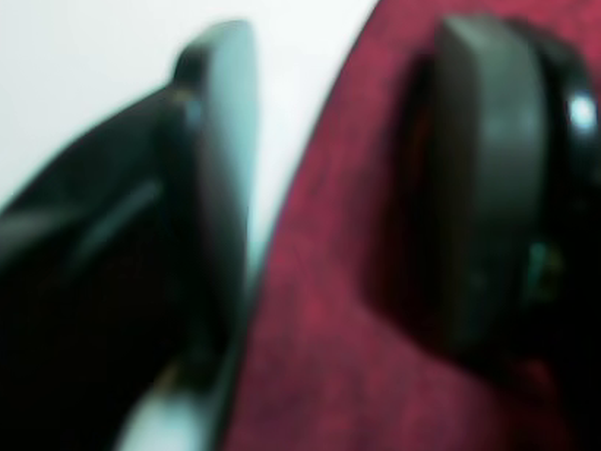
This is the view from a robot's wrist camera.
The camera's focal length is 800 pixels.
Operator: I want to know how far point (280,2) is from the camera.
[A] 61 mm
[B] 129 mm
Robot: [B] 129 mm
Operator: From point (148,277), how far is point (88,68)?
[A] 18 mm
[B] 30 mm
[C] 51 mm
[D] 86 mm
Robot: [C] 51 mm
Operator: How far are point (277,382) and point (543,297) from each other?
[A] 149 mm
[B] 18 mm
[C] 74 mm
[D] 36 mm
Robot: [D] 36 mm
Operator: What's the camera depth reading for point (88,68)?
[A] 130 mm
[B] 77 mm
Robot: [A] 130 mm
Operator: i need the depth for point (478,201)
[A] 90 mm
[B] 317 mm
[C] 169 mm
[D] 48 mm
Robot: [A] 90 mm
